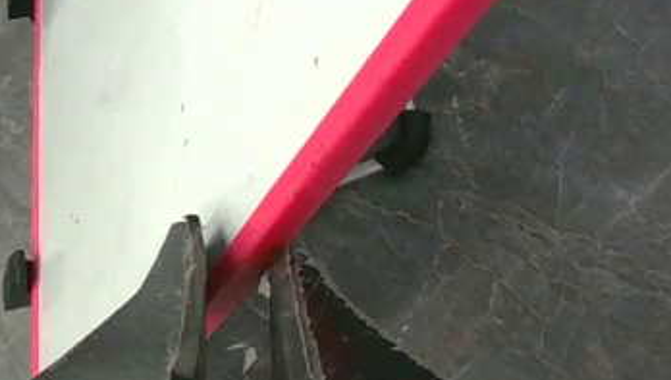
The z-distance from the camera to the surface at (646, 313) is twenty-four centimetres.
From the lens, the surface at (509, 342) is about twenty-six centimetres away.
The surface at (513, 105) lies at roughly twenty-nine centimetres from the camera.
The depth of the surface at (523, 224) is twenty-seven centimetres.
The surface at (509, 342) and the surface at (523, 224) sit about four centimetres from each other.
